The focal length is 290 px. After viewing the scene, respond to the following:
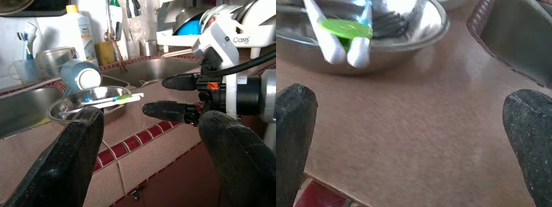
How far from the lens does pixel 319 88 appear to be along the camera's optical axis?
149 mm

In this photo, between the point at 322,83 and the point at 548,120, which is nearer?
the point at 548,120

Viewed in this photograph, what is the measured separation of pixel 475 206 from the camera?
11.8 centimetres

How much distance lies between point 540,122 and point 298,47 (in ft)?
0.367

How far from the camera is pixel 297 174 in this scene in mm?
80

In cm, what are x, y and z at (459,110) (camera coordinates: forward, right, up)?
(16.5, 2.5, -0.4)

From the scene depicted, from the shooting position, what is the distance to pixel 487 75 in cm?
20.6

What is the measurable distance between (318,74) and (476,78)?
103 mm

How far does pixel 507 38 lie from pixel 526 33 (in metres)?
0.030

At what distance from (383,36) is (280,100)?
0.448 feet

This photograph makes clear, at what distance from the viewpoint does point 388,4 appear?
8.73 inches

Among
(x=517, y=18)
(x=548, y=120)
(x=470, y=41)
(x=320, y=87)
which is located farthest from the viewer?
(x=517, y=18)

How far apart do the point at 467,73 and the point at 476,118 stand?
1.86 inches

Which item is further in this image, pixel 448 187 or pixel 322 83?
pixel 322 83

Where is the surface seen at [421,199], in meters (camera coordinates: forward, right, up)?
(0.114, 0.003, -0.037)

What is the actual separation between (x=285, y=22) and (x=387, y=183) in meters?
0.130

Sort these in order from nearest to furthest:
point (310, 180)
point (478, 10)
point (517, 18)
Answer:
point (310, 180)
point (478, 10)
point (517, 18)

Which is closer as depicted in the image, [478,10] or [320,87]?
[320,87]

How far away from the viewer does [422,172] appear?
124 millimetres

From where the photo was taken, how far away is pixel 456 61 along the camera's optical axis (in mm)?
211

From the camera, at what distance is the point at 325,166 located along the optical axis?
0.114 m

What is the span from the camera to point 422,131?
144 millimetres

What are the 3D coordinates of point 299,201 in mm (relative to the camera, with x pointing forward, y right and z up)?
(103, -41, -35)
